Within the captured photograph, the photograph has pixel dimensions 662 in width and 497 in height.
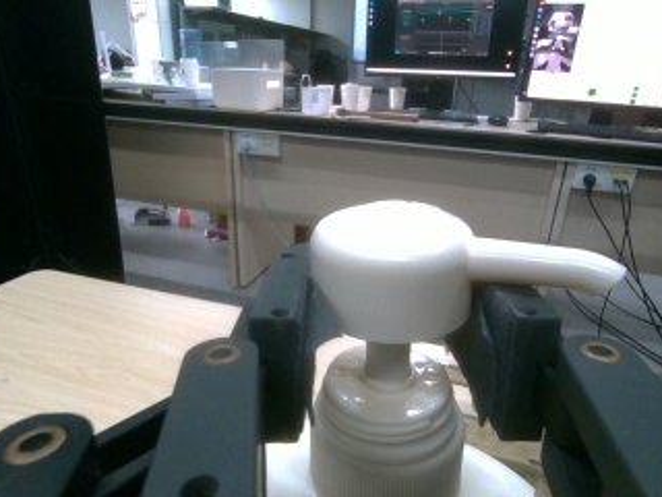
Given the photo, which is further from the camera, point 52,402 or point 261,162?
point 261,162

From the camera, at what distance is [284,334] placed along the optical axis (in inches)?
2.93

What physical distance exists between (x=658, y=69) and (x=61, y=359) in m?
1.833

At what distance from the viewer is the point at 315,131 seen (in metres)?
1.183

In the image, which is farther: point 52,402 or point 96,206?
point 96,206

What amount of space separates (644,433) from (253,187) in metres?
1.742

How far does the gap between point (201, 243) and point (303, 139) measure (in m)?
1.001

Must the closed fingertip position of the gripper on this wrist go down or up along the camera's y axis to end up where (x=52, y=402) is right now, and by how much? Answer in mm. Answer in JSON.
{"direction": "down", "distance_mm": 130}

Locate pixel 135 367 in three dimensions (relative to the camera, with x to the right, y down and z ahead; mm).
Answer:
(-195, 119, 453)

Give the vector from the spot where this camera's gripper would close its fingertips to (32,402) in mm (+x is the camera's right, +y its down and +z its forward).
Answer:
(-280, 130, 295)

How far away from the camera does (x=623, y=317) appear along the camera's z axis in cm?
158.7

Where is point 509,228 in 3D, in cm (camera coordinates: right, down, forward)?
(60.0, -6.6, 148.6)

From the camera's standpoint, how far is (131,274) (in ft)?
6.600

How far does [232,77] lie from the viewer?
1.659 meters

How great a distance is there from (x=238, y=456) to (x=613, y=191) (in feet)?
5.181

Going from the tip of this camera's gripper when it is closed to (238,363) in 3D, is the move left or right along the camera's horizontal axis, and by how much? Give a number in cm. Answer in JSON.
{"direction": "left", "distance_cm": 2.6}

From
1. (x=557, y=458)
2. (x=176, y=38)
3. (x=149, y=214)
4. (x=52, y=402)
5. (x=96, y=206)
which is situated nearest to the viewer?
(x=557, y=458)

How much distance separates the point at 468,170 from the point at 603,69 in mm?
612

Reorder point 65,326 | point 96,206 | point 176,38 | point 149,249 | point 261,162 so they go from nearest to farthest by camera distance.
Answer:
point 65,326, point 96,206, point 261,162, point 149,249, point 176,38

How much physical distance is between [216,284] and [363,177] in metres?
0.807

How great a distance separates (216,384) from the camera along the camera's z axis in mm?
63

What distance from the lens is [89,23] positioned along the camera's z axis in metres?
1.209

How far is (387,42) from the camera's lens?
1.778 metres

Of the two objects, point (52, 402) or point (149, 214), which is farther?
point (149, 214)

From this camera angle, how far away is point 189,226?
2.538m

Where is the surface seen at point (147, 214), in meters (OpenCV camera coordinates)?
(-1.055, -0.197, 2.615)

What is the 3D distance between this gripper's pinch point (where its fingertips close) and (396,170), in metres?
1.463
